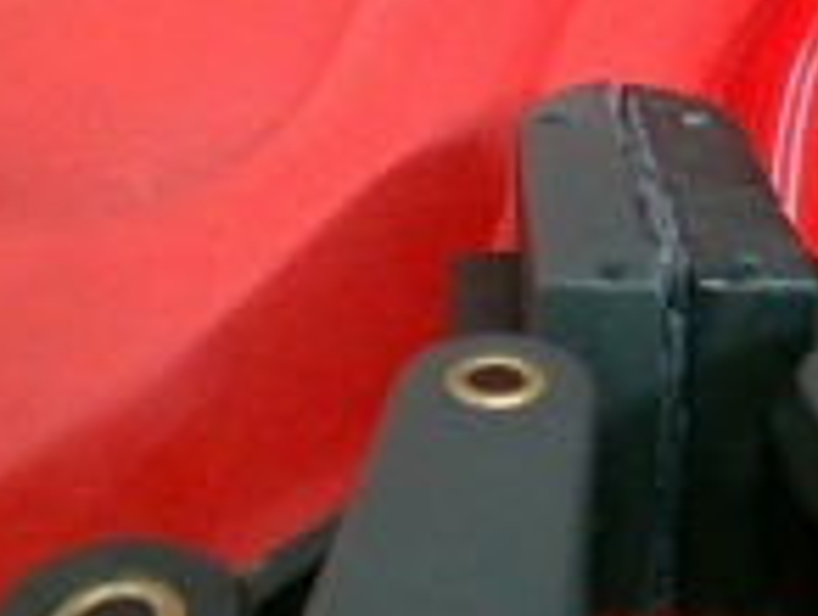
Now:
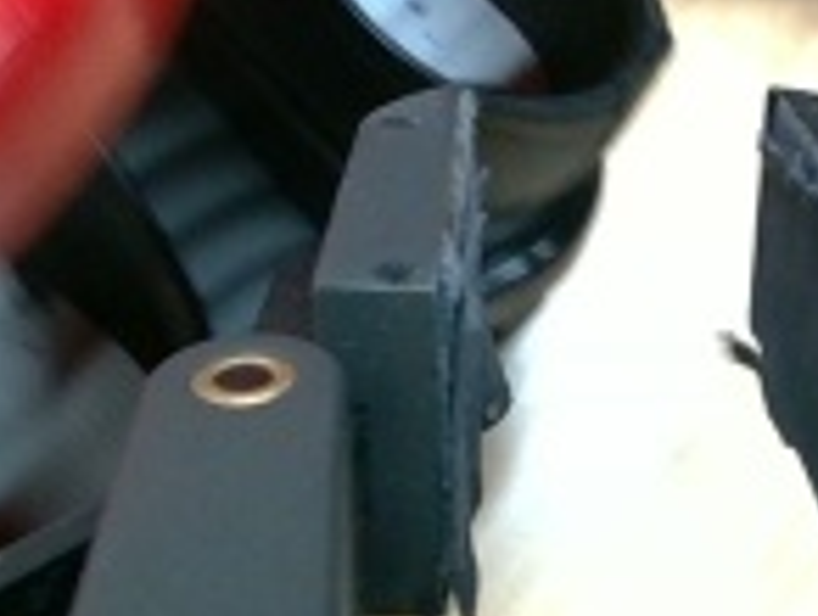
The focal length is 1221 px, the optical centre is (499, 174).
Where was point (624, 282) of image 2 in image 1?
out of view
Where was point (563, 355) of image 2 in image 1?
hidden
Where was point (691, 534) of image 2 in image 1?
out of view
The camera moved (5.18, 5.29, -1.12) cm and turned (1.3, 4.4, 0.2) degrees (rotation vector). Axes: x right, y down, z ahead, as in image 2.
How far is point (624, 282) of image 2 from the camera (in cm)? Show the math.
In image 1: out of view, so can't triangulate
Estimated depth ≈ 46.9 cm
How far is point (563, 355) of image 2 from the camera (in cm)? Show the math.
In image 1: hidden, so can't triangulate
Estimated depth ≈ 44.7 cm
